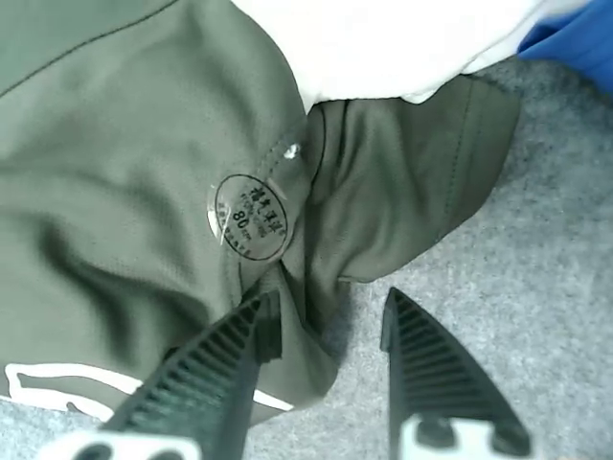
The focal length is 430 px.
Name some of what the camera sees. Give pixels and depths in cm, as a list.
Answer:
- round sticker (249, 215): 14.0 cm
- olive-green shirt (124, 144): 13.5 cm

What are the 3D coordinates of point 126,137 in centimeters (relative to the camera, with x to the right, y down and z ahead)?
(-5.5, -2.9, 13.5)

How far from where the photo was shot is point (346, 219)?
6.90 inches

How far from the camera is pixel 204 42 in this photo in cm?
13.6

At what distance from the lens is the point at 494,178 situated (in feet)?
0.541

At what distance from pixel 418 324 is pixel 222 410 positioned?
1.96 inches

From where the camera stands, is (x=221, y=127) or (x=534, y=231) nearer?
(x=221, y=127)

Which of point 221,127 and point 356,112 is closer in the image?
point 221,127

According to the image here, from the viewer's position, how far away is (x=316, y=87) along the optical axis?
6.01 inches

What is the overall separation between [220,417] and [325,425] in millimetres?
148

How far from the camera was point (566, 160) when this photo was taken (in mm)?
166

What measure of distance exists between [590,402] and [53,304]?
20.6cm

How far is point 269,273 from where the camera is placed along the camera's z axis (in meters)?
0.162

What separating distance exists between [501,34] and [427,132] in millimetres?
41

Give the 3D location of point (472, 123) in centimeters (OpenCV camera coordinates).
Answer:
(6.2, -4.0, 16.1)

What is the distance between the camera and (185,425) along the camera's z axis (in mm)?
81

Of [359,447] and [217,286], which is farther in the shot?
[359,447]

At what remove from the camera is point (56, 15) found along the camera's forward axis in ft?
0.460
